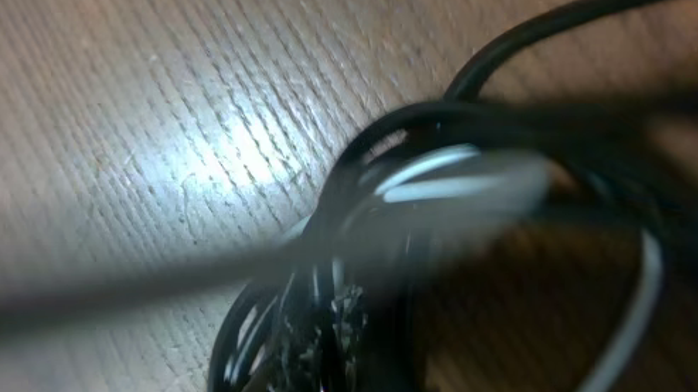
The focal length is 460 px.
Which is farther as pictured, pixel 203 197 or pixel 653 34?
pixel 203 197

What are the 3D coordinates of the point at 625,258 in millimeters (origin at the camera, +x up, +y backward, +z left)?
(-12, -93, -53)

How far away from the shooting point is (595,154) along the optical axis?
0.293 feet

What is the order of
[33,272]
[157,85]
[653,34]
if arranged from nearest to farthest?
[653,34]
[157,85]
[33,272]

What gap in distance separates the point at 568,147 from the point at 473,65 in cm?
2.4

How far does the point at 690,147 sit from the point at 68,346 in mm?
166

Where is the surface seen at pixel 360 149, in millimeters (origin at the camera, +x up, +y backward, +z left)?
(10, -101, -2)

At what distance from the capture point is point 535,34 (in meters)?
0.090

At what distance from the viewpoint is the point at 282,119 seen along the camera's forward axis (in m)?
0.106

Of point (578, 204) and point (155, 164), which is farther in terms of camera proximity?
point (155, 164)

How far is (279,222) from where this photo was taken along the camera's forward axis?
0.365 feet

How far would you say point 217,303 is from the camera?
120 mm

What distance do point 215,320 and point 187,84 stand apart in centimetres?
6.2

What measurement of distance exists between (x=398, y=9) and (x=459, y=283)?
60 mm

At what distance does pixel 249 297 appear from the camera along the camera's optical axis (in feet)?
0.383

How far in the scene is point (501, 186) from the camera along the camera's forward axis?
9.5 centimetres

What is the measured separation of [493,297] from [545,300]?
10mm

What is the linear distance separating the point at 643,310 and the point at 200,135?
10.4cm

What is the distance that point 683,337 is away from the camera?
94 mm

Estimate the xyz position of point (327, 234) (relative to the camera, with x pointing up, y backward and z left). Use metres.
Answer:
(-0.009, -0.107, 0.005)

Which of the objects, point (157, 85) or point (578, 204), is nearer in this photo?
point (578, 204)

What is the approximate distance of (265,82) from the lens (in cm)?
10.6

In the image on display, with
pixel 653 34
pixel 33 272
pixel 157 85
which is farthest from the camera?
pixel 33 272
